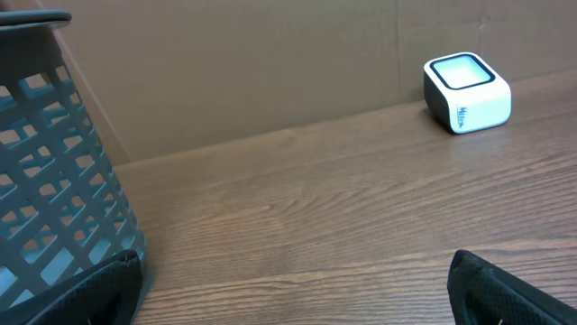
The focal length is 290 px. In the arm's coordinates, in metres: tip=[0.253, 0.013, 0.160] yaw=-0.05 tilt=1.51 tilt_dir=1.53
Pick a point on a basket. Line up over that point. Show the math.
Basket: at (54, 181)
Going straight down, the gripper lands: below the image
Error right in the image ≈ -0.188 m
Error up in the image ≈ 0.123 m
Image right, in the arm's axes = (cos(yaw), sin(yaw)) = (cos(-0.05), sin(-0.05)) = (0.999, -0.050)
Image up, in the arm's axes = (-sin(yaw), cos(yaw)) = (0.050, 0.999)
Move = error right × image right + error up × image up = -0.188 × (0.999, -0.050) + 0.123 × (0.050, 0.999) = (-0.182, 0.132) m
Goal = tip + move = (0.253, 0.013) + (-0.182, 0.132) = (0.071, 0.145) m
Length of the move = √((-0.182)² + 0.132²) = 0.225 m
Already lined up (within 0.02 m)? 0.225 ≥ 0.02, so no
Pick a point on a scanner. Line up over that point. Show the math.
Scanner: at (467, 90)
Going straight down, the gripper lands: below the image
Error right in the image ≈ 0.243 m
Error up in the image ≈ 0.353 m
Image right, in the arm's axes = (cos(yaw), sin(yaw)) = (cos(-0.05), sin(-0.05)) = (0.999, -0.050)
Image up, in the arm's axes = (-sin(yaw), cos(yaw)) = (0.050, 0.999)
Move = error right × image right + error up × image up = 0.243 × (0.999, -0.050) + 0.353 × (0.050, 0.999) = (0.260, 0.340) m
Goal = tip + move = (0.253, 0.013) + (0.260, 0.340) = (0.513, 0.353) m
Length of the move = √(0.260² + 0.340²) = 0.428 m
Already lined up (within 0.02 m)? 0.428 ≥ 0.02, so no
